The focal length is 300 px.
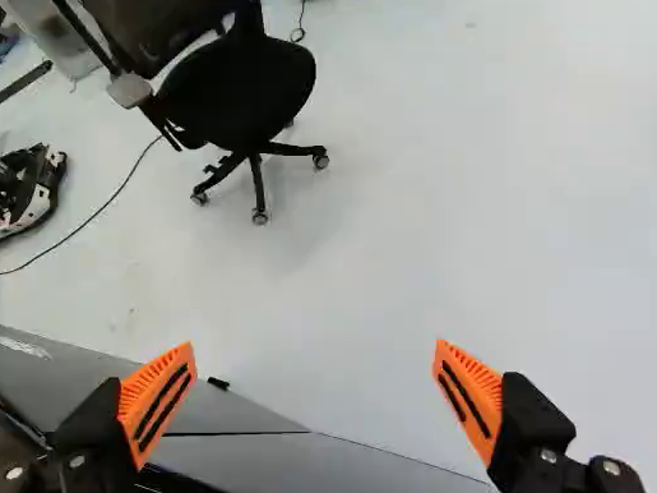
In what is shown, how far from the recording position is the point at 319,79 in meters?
1.848

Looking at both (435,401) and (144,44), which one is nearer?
(435,401)

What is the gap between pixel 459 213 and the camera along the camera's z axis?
3.845 ft

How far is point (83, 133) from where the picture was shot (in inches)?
86.40

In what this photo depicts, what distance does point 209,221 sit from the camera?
1.441 meters

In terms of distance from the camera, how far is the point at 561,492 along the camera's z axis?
0.090 metres

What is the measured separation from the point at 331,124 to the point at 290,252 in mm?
750

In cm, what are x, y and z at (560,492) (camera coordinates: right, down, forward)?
(7.4, 7.7, 8.9)

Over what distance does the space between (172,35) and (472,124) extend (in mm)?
1200

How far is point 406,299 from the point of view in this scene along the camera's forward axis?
1.031 m

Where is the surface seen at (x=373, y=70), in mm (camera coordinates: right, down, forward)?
(237, -935, 1772)

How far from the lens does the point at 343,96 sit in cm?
171.3

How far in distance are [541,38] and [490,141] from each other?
742mm

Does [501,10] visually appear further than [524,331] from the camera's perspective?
Yes

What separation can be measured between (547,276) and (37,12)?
3.766m

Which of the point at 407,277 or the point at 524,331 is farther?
the point at 407,277

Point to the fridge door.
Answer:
(265, 468)

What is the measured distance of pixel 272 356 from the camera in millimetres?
1024
